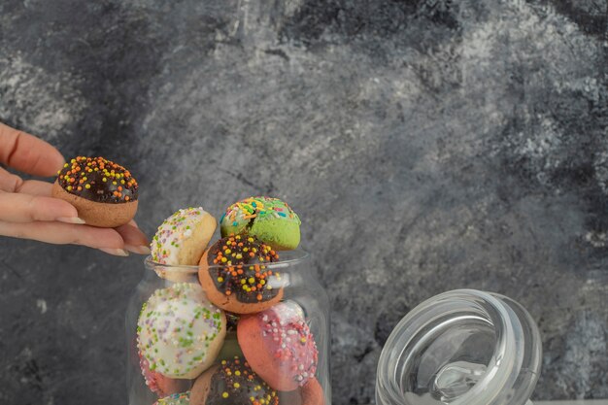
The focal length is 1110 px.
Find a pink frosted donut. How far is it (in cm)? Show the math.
Position in the image: (279, 346)
Edges: (259, 313), (302, 385)
Size in the image = sqrt((302 - 259)^2 + (385 - 313)^2) = 84 px
Real size ≈ 4.4 cm
Depth = focal length * real size / size in the image = 1110 * 4.4 / 84 = 58.1 cm
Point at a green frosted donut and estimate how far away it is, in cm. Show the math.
Position in the image: (263, 221)
Edges: (225, 213), (299, 230)
Size in the image = sqrt((299 - 225)^2 + (230 - 213)^2) = 76 px
Real size ≈ 4.3 cm
Depth = focal length * real size / size in the image = 1110 * 4.3 / 76 = 62.8 cm
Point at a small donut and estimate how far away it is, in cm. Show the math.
Position in the image: (180, 331)
Edges: (178, 378), (183, 283)
Size in the image = sqrt((183 - 178)^2 + (378 - 283)^2) = 95 px
Real size ≈ 5.0 cm
Depth = focal length * real size / size in the image = 1110 * 5.0 / 95 = 58.4 cm
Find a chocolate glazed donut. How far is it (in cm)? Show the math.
Position in the image: (98, 190)
Edges: (59, 171), (136, 210)
Size in the image = sqrt((136 - 59)^2 + (210 - 171)^2) = 86 px
Real size ≈ 4.8 cm
Depth = focal length * real size / size in the image = 1110 * 4.8 / 86 = 62.0 cm
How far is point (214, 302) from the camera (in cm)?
58.5
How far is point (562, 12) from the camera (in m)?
0.792
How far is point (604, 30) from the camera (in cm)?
79.7
